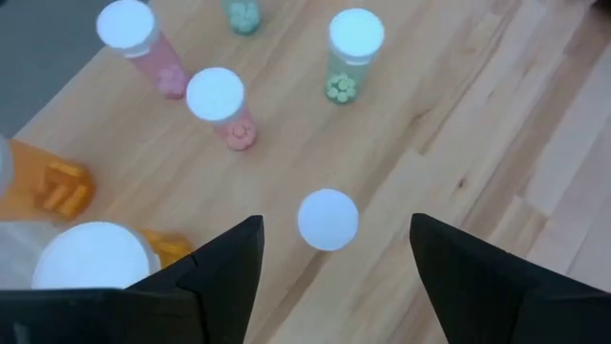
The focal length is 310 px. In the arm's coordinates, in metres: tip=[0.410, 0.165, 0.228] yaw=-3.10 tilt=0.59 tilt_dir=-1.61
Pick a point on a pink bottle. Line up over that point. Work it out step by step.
Pink bottle: pixel (328, 219)
Going straight down, the gripper lands at: (330, 232)
Offset right in the image ≈ -0.001 m
Offset up in the image ≈ 0.006 m
Image right, in the arm's axes = (cos(yaw), sin(yaw)) = (cos(-3.10), sin(-3.10)) = (-0.999, -0.042)
Image up, in the arm's axes = (-sin(yaw), cos(yaw)) = (0.042, -0.999)
Move = offset right × image right + offset up × image up = -0.001 × (-0.999, -0.042) + 0.006 × (0.042, -0.999) = (0.001, -0.006) m
Target = tip + move = (0.410, 0.165) + (0.001, -0.006) = (0.411, 0.159) m
Distance to move = √(0.001² + (-0.006)²) = 0.006 m
Already lined up (within 0.02 m)? 0.006 < 0.02, so yes
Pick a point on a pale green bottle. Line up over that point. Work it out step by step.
Pale green bottle: pixel (355, 34)
Going straight down, the gripper lands at: (330, 232)
Offset right in the image ≈ 0.014 m
Offset up in the image ≈ 0.093 m
Image right, in the arm's axes = (cos(yaw), sin(yaw)) = (cos(-3.10), sin(-3.10)) = (-0.999, -0.042)
Image up, in the arm's axes = (-sin(yaw), cos(yaw)) = (0.042, -0.999)
Move = offset right × image right + offset up × image up = 0.014 × (-0.999, -0.042) + 0.093 × (0.042, -0.999) = (-0.010, -0.093) m
Target = tip + move = (0.410, 0.165) + (-0.010, -0.093) = (0.400, 0.072) m
Distance to move = √((-0.010)² + (-0.093)²) = 0.094 m
Already lined up (within 0.02 m)? 0.094 ≥ 0.02, so no
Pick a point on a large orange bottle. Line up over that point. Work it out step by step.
Large orange bottle: pixel (91, 253)
Going straight down, the gripper lands at: (330, 232)
Offset right in the image ≈ -0.094 m
Offset up in the image ≈ -0.008 m
Image right, in the arm's axes = (cos(yaw), sin(yaw)) = (cos(-3.10), sin(-3.10)) = (-0.999, -0.042)
Image up, in the arm's axes = (-sin(yaw), cos(yaw)) = (0.042, -0.999)
Move = offset right × image right + offset up × image up = -0.094 × (-0.999, -0.042) + (-0.008) × (0.042, -0.999) = (0.094, 0.012) m
Target = tip + move = (0.410, 0.165) + (0.094, 0.012) = (0.504, 0.177) m
Distance to move = √(0.094² + 0.012²) = 0.095 m
Already lined up (within 0.02 m)? 0.095 ≥ 0.02, so no
